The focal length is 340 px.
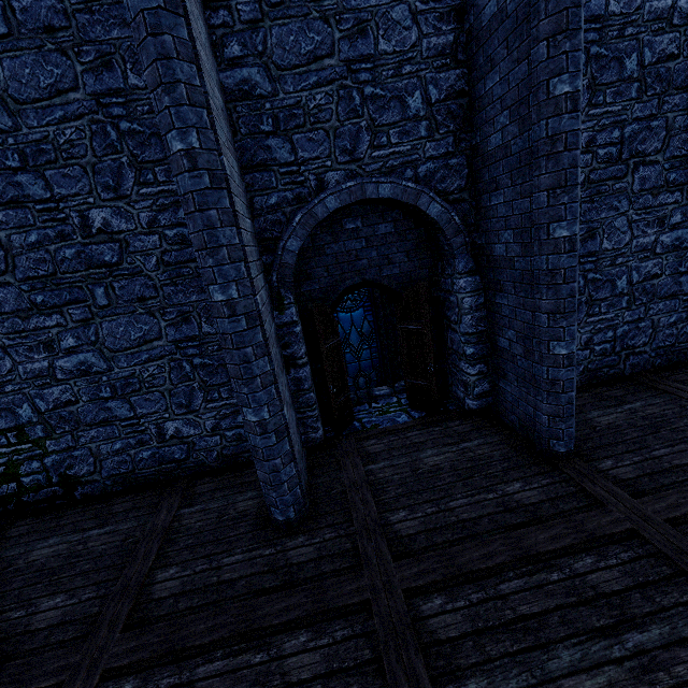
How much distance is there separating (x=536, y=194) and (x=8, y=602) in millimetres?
8257

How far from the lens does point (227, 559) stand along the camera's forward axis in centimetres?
434

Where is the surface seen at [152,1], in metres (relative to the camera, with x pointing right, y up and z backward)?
(-1.69, 3.02, -3.04)

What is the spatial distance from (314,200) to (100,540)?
235 inches

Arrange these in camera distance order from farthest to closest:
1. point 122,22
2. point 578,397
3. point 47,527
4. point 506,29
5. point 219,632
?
point 578,397 → point 47,527 → point 122,22 → point 506,29 → point 219,632

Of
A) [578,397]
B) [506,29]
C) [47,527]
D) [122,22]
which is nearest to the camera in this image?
[506,29]

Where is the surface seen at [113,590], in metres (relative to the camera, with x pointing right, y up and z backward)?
(-2.80, -3.00, -4.18)

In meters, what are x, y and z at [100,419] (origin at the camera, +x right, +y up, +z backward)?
(-4.09, -1.27, -5.78)

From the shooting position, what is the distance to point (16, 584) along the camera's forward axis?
4.53 meters

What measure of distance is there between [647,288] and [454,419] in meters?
4.42

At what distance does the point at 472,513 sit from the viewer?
438 centimetres

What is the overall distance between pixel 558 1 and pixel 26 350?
8198 mm

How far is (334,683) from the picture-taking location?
2.93 metres

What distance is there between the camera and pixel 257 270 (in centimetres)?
459

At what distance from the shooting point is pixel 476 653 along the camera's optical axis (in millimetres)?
2961

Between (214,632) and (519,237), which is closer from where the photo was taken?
(214,632)

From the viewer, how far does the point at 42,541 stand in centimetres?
524

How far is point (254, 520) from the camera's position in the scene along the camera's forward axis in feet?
16.1

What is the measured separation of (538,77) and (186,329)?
5.72 meters

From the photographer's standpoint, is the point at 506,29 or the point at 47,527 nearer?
the point at 506,29

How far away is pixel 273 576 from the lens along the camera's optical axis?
400cm

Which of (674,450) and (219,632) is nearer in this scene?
(219,632)

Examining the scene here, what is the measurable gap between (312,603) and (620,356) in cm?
710
